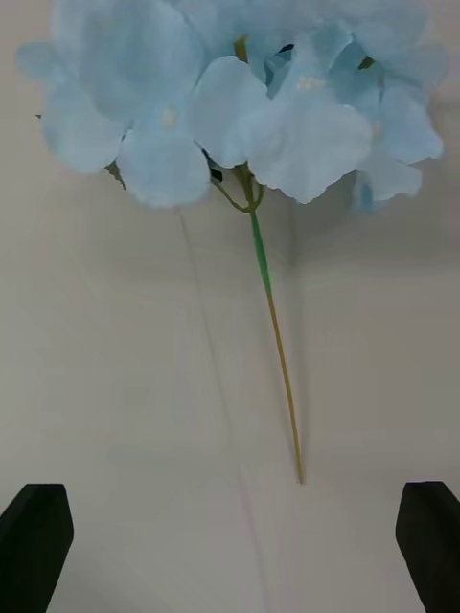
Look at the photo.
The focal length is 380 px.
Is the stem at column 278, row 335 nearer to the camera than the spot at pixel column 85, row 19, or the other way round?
That's the spot at pixel column 85, row 19.
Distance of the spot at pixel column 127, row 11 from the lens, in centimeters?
I'd say 11.0 cm.
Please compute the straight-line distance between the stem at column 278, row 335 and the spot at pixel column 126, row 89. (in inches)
Close to 6.1 in.
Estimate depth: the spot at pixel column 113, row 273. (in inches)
10.5 in, roughly.
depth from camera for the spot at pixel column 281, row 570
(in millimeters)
Estimated at 279 mm.
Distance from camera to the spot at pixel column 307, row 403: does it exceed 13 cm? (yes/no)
yes
